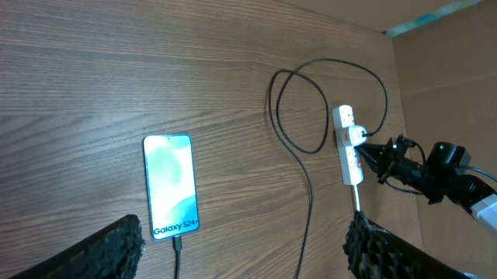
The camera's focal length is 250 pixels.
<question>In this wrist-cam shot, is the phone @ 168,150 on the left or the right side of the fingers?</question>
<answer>left</answer>
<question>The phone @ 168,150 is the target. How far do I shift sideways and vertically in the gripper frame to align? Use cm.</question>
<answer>12.8cm left and 11.8cm down</answer>
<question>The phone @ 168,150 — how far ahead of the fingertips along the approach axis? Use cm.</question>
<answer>27.9cm</answer>
